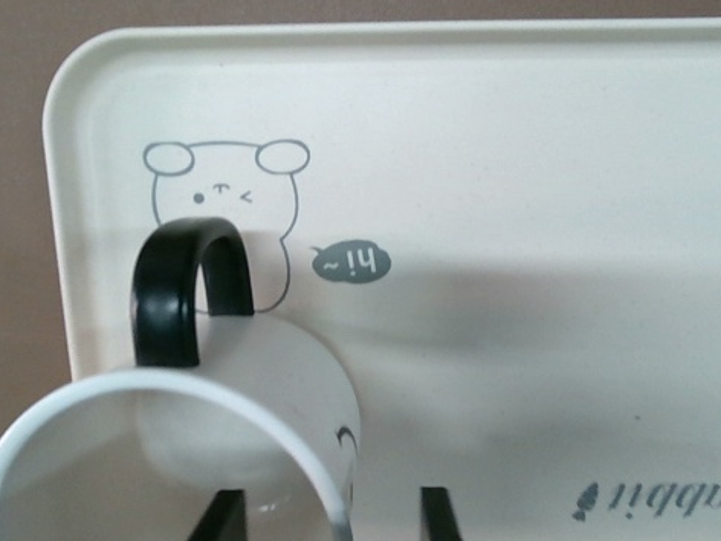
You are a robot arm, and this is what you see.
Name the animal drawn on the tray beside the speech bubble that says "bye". The bubble says "hi~"; it's a bear-like animal.
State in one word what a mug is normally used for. Drinking
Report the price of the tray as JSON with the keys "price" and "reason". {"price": null, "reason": "can't tell the price from the photo"}
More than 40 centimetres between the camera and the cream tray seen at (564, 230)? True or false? False
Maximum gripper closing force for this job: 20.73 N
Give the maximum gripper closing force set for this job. 20.73 N
